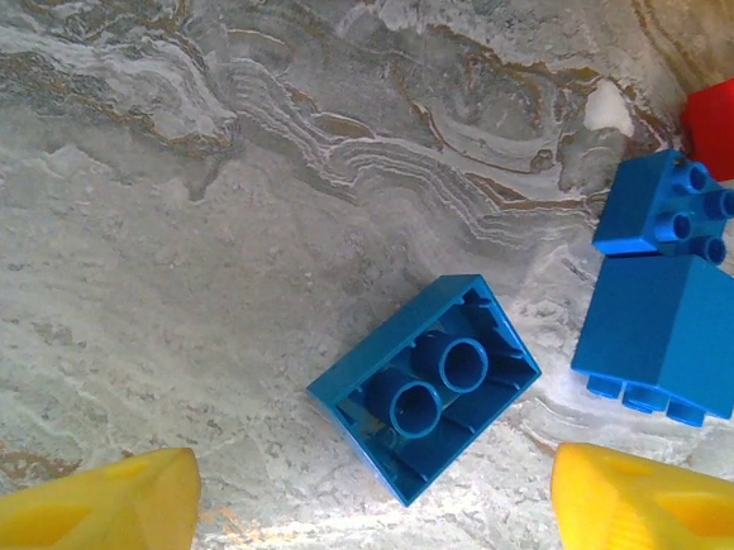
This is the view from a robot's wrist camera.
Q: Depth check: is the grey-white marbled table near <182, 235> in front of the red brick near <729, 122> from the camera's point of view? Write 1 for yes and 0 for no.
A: 1
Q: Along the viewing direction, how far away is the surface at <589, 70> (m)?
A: ~0.163 meters
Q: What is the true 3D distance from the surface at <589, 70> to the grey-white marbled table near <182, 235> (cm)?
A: ~13.8 centimeters
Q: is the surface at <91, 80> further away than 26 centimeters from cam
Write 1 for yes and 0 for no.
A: 0
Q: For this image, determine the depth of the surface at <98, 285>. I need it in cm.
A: ~11.1 centimeters
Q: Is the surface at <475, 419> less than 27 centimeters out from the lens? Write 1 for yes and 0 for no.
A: 1
